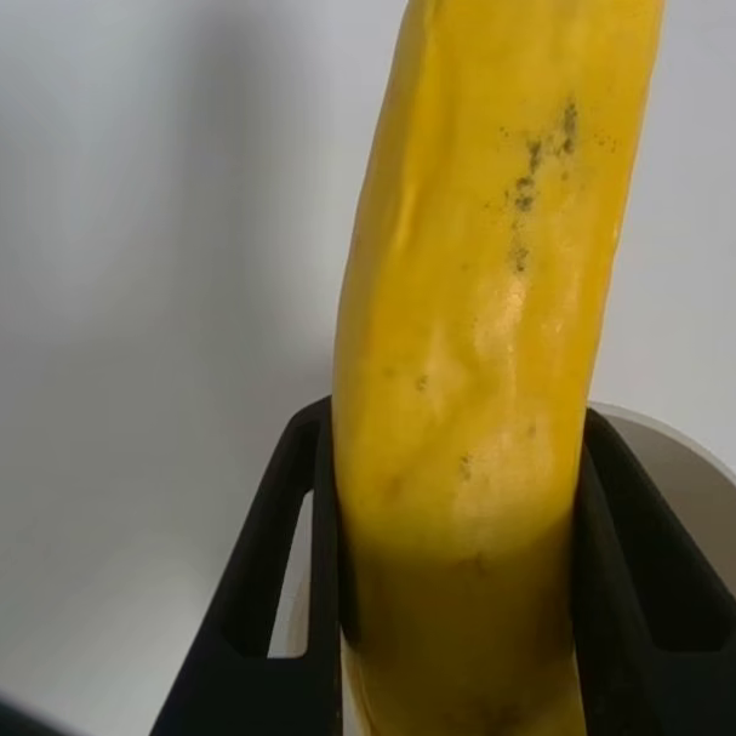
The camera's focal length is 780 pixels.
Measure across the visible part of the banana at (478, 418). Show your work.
Physical span ≈ 3.1 cm
Edges: (332, 409), (582, 426)
Span in pixels = √((582 − 332)² + (426 − 409)²) = 251 px
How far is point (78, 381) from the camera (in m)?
0.233
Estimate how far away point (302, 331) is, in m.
0.234
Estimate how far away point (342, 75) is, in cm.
24.1
